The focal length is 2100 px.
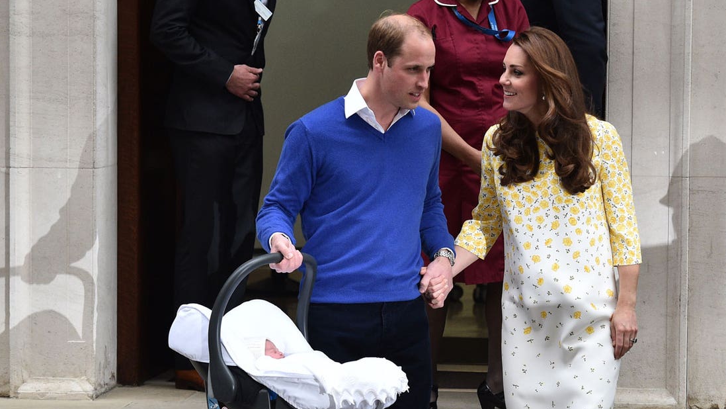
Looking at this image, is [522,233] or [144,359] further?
[144,359]

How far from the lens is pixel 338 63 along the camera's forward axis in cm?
1914

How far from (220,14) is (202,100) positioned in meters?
0.42

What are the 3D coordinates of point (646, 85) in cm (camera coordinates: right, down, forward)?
(132, -55, 974)

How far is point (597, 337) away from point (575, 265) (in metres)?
0.23

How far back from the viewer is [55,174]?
9.94 m

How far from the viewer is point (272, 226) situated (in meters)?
5.77

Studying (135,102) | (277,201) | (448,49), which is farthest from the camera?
(135,102)

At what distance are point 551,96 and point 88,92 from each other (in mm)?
3971

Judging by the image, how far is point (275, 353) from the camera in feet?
17.4

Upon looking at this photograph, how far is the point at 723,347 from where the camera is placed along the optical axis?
9815 millimetres

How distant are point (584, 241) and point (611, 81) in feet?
11.6

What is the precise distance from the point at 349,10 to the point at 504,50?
10.1m

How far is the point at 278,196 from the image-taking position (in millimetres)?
6075

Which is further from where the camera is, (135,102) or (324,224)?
(135,102)

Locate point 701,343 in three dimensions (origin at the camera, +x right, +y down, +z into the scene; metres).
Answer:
(1.58, 0.65, 9.82)

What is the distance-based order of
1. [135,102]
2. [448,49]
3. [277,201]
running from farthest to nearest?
[135,102], [448,49], [277,201]

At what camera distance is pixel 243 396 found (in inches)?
192

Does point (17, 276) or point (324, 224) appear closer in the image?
point (324, 224)

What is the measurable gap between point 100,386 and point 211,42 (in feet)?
5.71

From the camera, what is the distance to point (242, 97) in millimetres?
9923

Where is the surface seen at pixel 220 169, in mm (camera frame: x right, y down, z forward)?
(-684, -167, 10065)

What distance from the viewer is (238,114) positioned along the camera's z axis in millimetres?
9994
